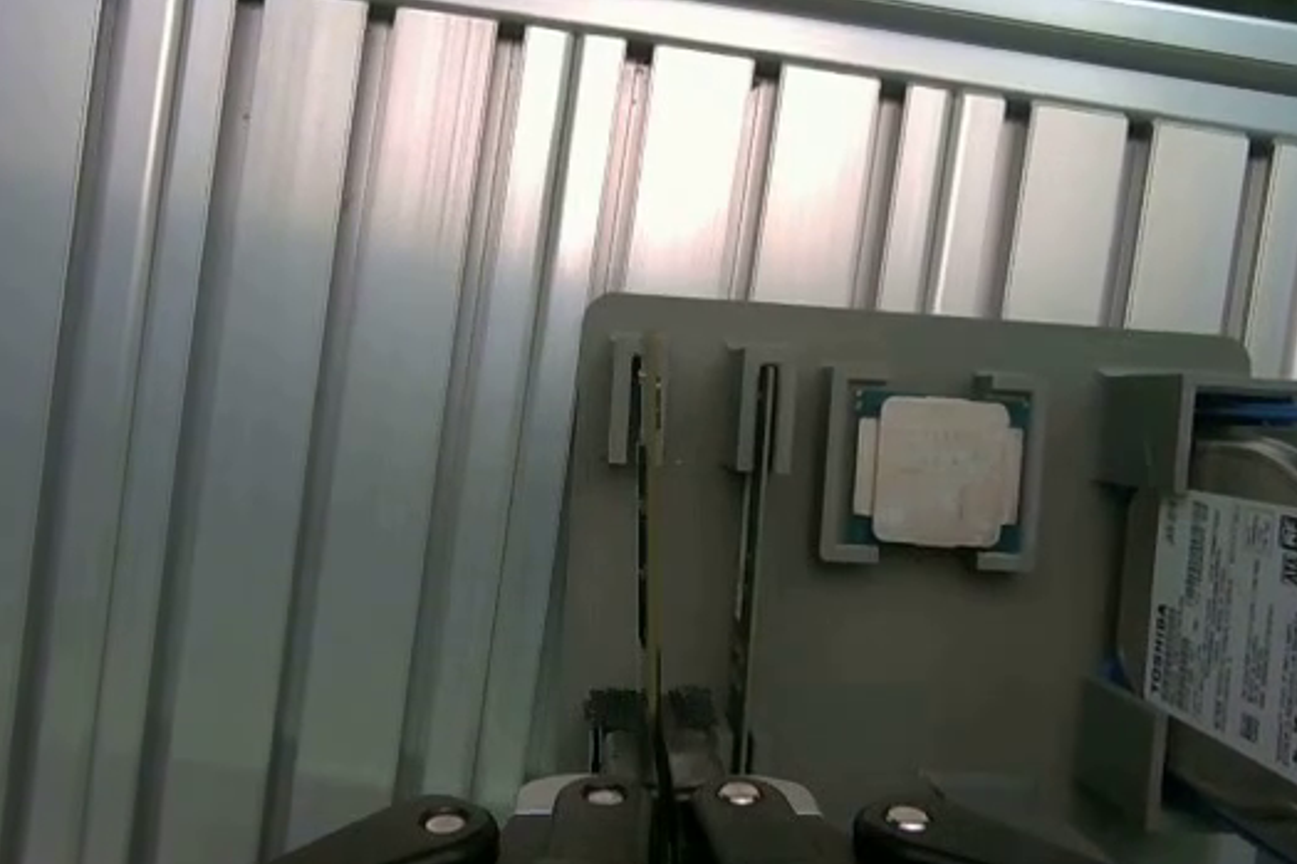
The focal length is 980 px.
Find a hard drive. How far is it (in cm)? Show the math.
Location: (1261, 580)
Edge pixels: (1258, 427), (1258, 840)
Size in pixels = 840 - 427 = 413 px
Actual size ~ 10.0 cm
Depth = focal length * actual size / size in pixels = 980 * 10.0 / 413 = 23.7 cm
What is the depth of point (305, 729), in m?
0.299
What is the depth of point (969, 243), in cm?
30.2
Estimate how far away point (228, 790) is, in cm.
29.8
